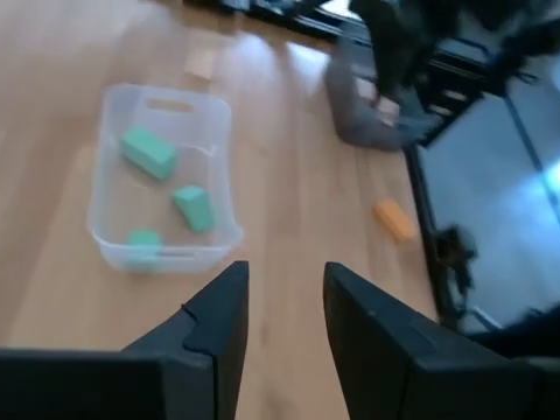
(1) The white plastic tub at (186, 117): still ahead of the fingertips after they advance 75 centimeters in the direction they face?
1. No 2. Yes
Solution: 1
(2) Exercise: find the lateral displacement from the fingertips to the white plastic tub at (186, 117).
1. 9.4 centimeters to the left 2. 9.4 centimeters to the right
Solution: 1
(3) up or down, tool frame, gripper line to the white plastic tub at (186, 117), how far
Solution: 1.0 centimeters up
